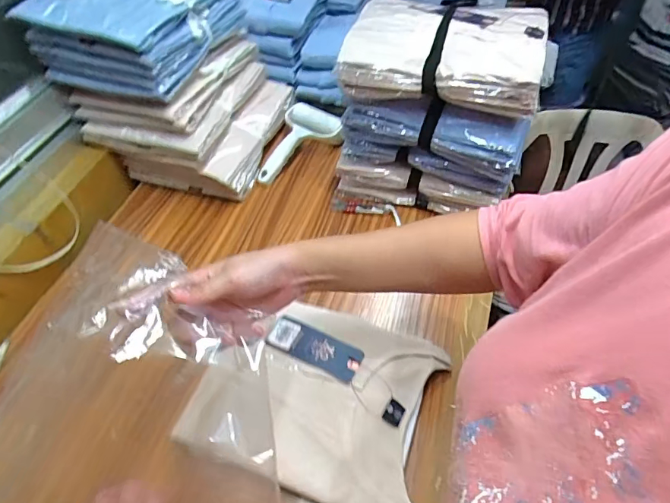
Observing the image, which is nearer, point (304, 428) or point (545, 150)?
point (304, 428)

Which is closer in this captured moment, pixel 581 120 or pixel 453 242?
pixel 453 242

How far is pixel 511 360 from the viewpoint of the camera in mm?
261

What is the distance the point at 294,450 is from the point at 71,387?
32.7 centimetres

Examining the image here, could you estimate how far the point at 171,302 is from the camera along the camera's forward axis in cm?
35.9

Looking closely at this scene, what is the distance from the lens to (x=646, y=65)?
142.2 centimetres

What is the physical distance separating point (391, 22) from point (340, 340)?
42.5 cm

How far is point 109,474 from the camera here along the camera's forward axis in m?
0.511

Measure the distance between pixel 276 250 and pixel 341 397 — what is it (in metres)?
0.212

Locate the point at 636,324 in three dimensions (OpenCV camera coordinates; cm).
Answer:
(13.7, 3.3, 20.3)

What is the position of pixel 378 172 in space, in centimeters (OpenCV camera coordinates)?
(6.9, -12.5, 71.1)

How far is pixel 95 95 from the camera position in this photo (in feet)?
2.228

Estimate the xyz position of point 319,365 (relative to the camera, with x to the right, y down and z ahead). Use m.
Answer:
(-0.019, 0.137, 0.536)

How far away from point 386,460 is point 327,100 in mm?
656

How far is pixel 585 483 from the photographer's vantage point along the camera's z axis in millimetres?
206

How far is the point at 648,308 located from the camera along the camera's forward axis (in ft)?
0.657

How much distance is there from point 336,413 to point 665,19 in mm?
1781

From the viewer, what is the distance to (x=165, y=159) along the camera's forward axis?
70.1cm

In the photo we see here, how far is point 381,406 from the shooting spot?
0.510 metres

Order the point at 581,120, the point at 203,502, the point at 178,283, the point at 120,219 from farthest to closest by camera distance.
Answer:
the point at 581,120 → the point at 120,219 → the point at 203,502 → the point at 178,283

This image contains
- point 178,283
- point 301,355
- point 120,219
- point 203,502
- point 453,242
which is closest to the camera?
point 178,283

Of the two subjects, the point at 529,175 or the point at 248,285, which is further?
the point at 529,175
